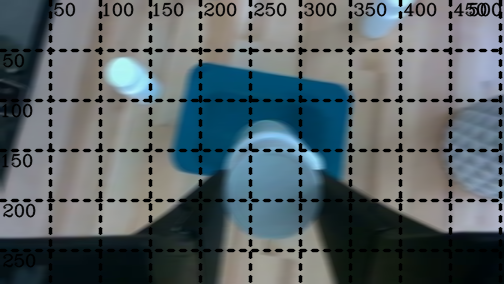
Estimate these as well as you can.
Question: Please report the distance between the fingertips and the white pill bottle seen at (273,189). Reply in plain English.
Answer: Distance from the fingertips to the white pill bottle seen at (273,189): 15 mm.

